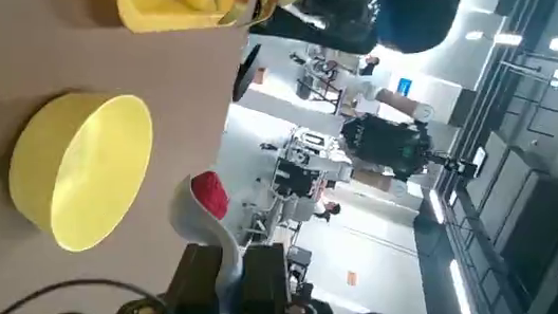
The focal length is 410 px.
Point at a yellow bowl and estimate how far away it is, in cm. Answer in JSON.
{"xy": [80, 158], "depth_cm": 32.1}
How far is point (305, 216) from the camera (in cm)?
615.0
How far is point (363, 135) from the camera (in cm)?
217.5
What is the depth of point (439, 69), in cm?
627.0
